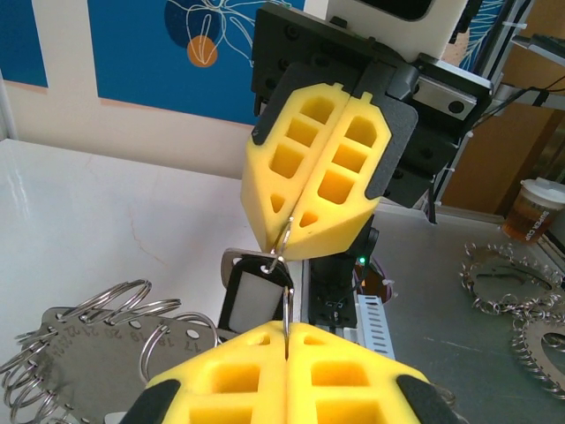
the spot at pixel (x=495, y=127) depth: 91.0 cm.
the spot at pixel (x=409, y=311) observed depth: 54.4 cm.
the keys at (x=256, y=296) camera range: 12.6 cm.
nearer to lens (the spot at pixel (x=410, y=150) / the spot at pixel (x=139, y=169)): The spot at pixel (x=410, y=150).
front-most of the spot at pixel (x=503, y=31), the spot at pixel (x=366, y=318): The spot at pixel (x=366, y=318).
dist the spot at pixel (x=410, y=150) to the keys at (x=256, y=296): 9.8 cm.
camera-to-spot at pixel (x=18, y=15) distance: 69.0 cm.
Euclidean distance the spot at pixel (x=18, y=15) to the spot at pixel (x=495, y=127): 112.8 cm.
